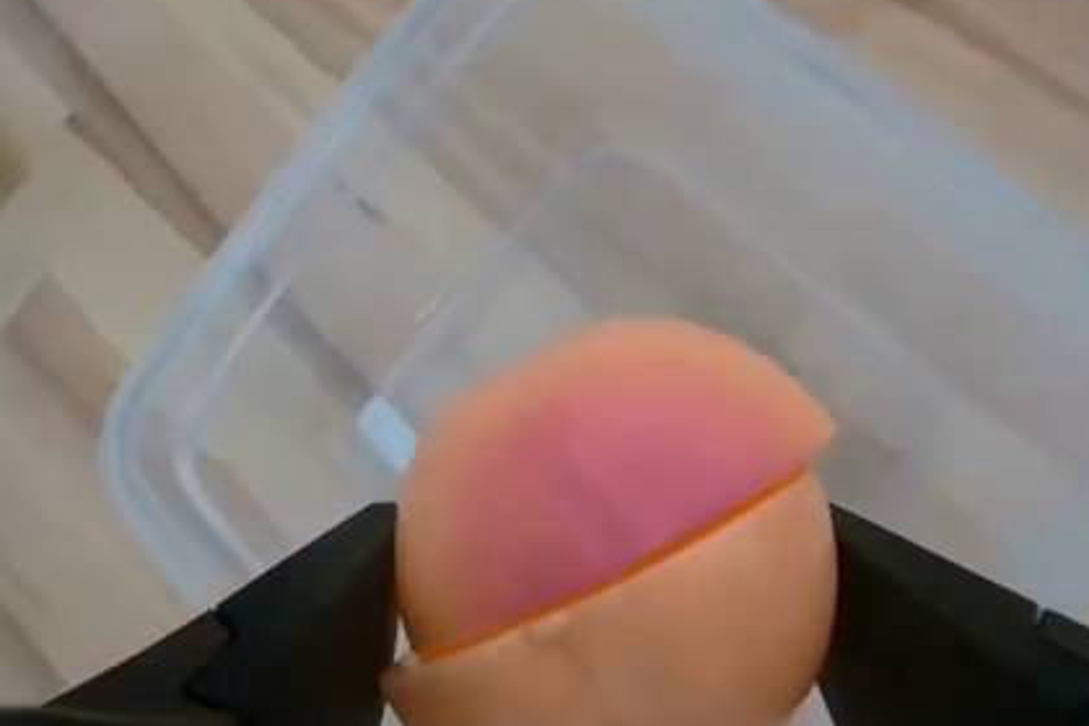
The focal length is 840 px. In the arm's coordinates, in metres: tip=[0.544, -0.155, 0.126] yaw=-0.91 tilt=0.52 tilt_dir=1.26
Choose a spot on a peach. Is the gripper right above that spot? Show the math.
Peach: pixel (610, 563)
Going straight down, the gripper lands at: (615, 534)
Offset right in the picture: about 0.006 m
Offset up in the picture: about 0.001 m
Picture right, in the arm's axes = (cos(yaw), sin(yaw)) = (cos(-0.91), sin(-0.91)) = (0.614, -0.790)
Picture up, in the arm's axes = (-sin(yaw), cos(yaw)) = (0.790, 0.614)
Move = offset right * picture right + offset up * picture up = 0.006 * (0.614, -0.790) + 0.001 * (0.790, 0.614) = (0.004, -0.004) m
Goal = tip + move = (0.544, -0.155) + (0.004, -0.004) = (0.548, -0.159) m
Distance to move = sqrt(0.004^2 + (-0.004)^2) = 0.006 m
Lined up (within 0.02 m)? 0.006 < 0.02, so yes
